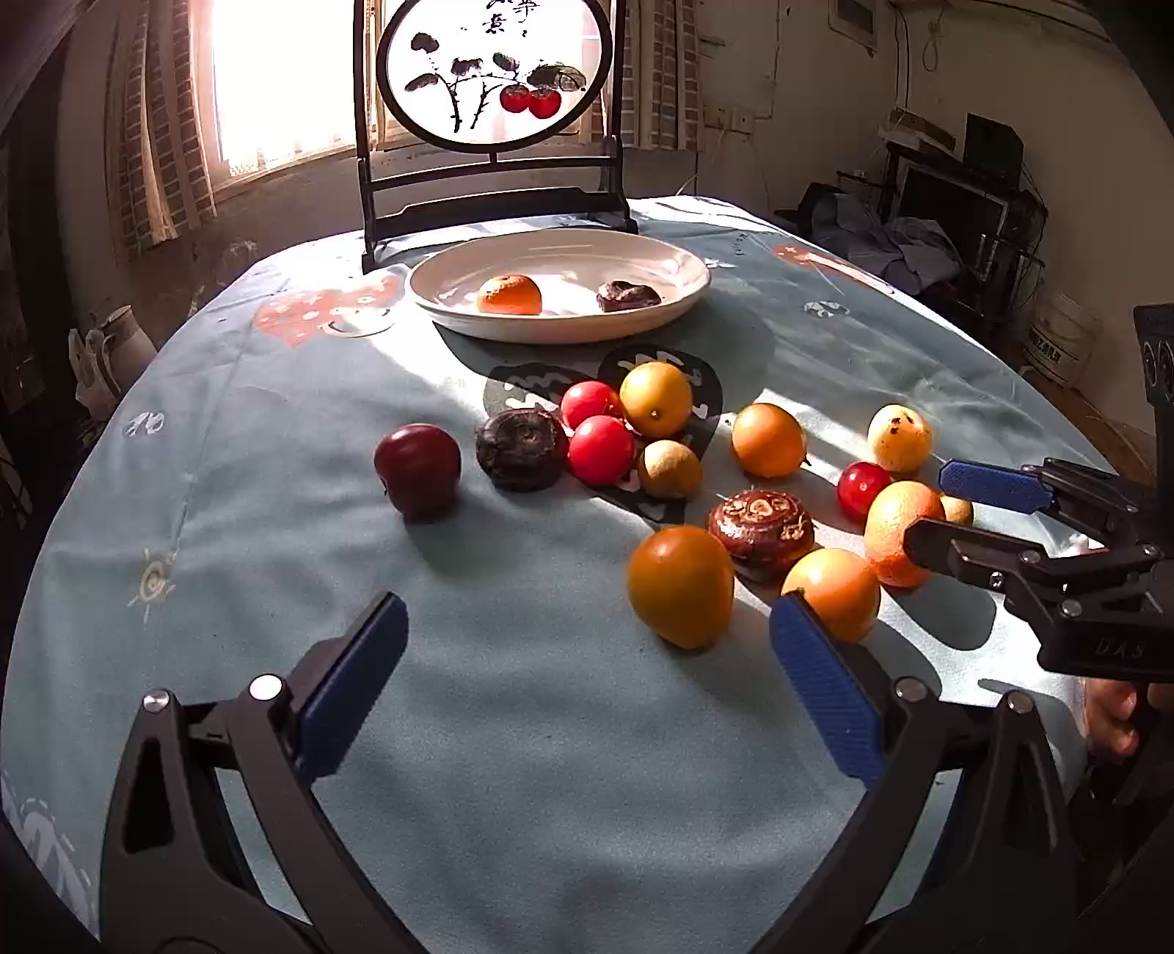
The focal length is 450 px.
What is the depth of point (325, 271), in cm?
47.9
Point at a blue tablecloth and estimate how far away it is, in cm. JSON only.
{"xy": [220, 528], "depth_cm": 17.7}
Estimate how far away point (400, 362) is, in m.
0.29
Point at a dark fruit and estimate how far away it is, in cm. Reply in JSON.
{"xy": [627, 295], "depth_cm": 30.4}
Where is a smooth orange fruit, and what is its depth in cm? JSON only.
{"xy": [680, 587], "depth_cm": 13.6}
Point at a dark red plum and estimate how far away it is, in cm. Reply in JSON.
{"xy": [418, 470], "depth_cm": 17.8}
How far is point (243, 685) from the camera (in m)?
0.12
